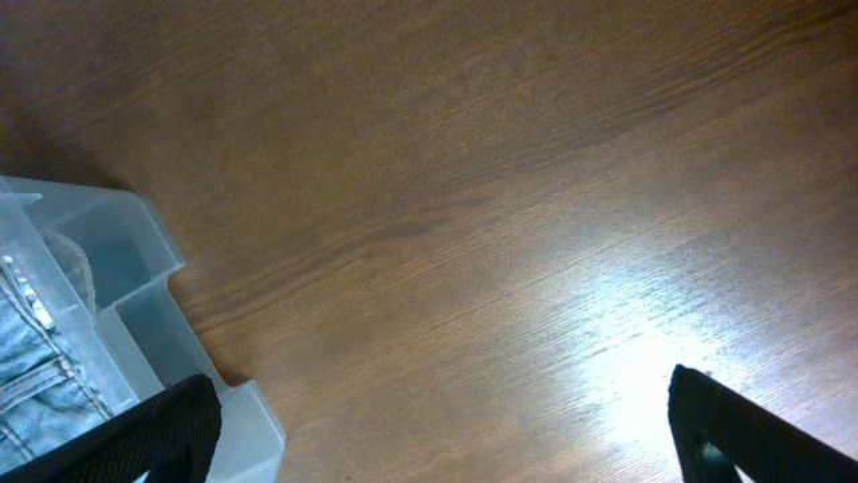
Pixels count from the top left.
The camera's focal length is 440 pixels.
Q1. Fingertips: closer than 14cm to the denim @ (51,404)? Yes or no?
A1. no

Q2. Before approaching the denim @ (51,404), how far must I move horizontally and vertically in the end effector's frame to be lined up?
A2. left by 20.7cm; down by 11.1cm

